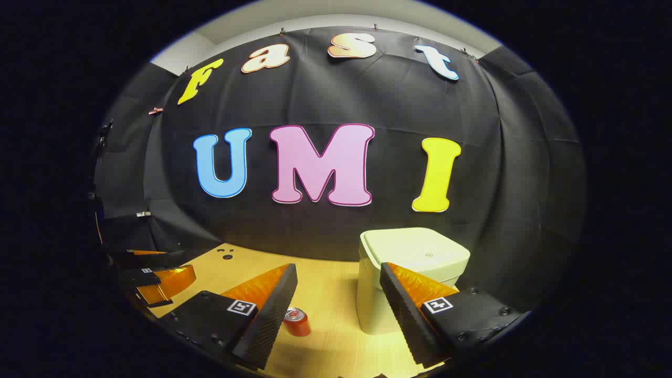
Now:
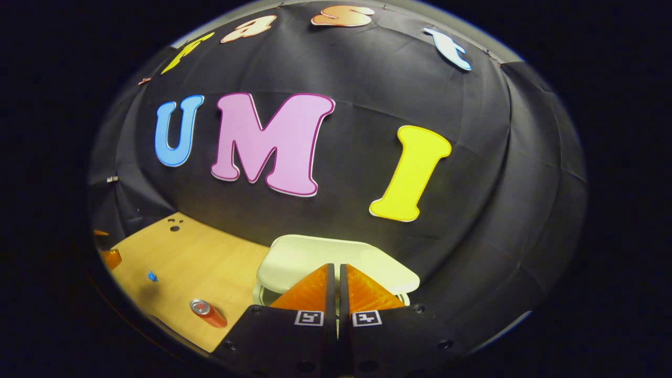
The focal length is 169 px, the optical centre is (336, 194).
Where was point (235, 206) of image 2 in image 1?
[296, 225]
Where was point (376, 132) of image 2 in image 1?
[406, 147]
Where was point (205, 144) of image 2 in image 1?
[260, 172]
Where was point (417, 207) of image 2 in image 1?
[446, 198]
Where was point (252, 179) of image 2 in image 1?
[315, 199]
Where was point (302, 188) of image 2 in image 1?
[360, 199]
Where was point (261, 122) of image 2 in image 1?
[317, 150]
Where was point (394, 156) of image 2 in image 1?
[422, 163]
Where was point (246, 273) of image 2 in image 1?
[315, 283]
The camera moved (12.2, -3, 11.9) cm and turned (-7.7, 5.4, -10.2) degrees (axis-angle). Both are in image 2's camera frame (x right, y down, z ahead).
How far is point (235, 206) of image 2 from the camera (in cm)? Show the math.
In image 1: (296, 225)
Lens distortion: too large to triangulate
Depth ≈ 52.3 cm
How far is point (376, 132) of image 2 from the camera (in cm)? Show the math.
In image 1: (406, 147)
Lens distortion: too large to triangulate
Depth ≈ 38.4 cm
